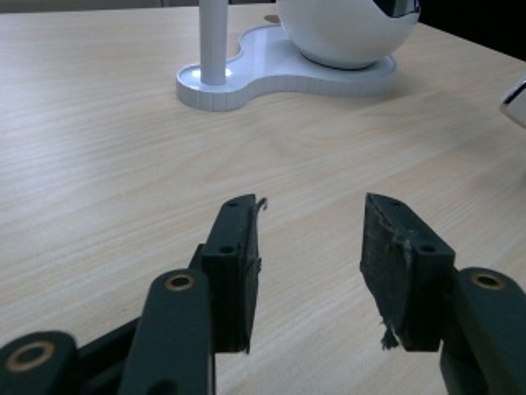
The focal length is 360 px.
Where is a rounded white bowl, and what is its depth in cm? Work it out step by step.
Pixel: (344, 33)
Opposite edges: (286, 34), (410, 34)
Apparent size = 410 − 286 = 124 px
Actual size ≈ 11.1 cm
Depth = focal length × actual size ÷ apparent size = 360 × 11.1 ÷ 124 = 32.2 cm
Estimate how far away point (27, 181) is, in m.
0.19
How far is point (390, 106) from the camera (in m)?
0.33
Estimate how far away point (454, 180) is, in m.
0.25
